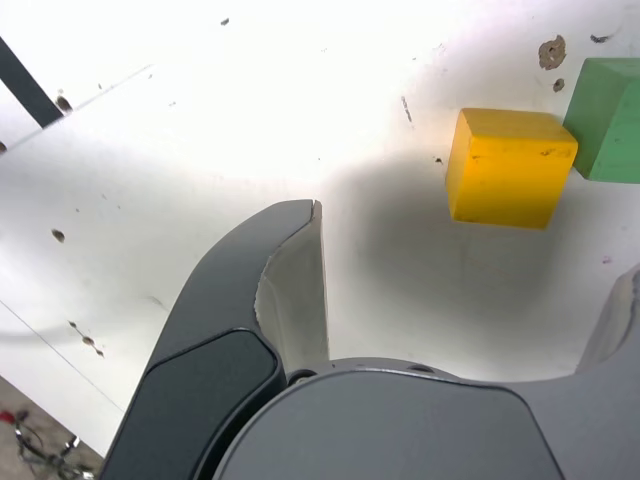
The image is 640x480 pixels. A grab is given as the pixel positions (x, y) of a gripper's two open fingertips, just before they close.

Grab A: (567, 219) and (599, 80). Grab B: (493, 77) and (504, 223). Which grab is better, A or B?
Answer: B

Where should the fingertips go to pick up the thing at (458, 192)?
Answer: [[477, 233], [514, 58]]

